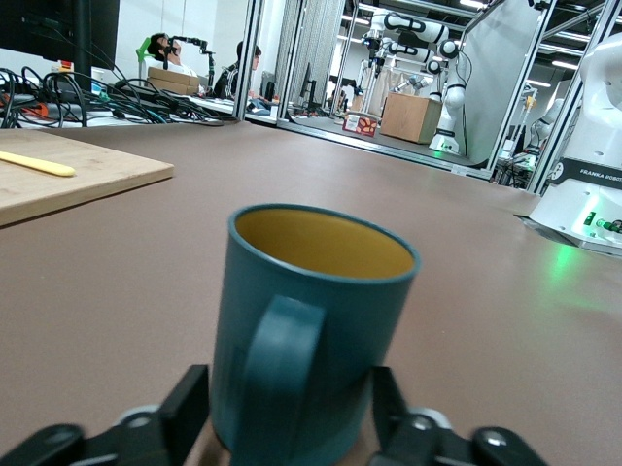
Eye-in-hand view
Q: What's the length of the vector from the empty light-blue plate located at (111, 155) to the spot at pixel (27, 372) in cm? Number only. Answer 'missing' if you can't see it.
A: missing
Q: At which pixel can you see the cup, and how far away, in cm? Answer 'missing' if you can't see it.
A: (321, 320), 11.7 centimeters
